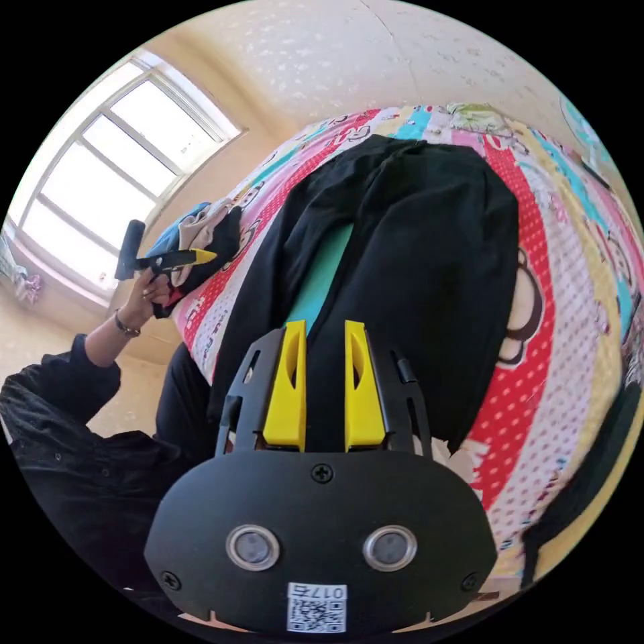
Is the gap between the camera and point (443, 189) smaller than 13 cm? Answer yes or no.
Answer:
no
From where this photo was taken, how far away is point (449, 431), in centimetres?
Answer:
roughly 13.9 cm
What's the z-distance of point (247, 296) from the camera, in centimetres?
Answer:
roughly 31.1 cm
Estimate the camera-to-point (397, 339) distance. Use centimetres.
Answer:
roughly 19.1 cm
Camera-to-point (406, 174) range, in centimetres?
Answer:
roughly 26.6 cm
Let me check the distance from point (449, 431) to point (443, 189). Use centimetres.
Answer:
roughly 35.5 cm
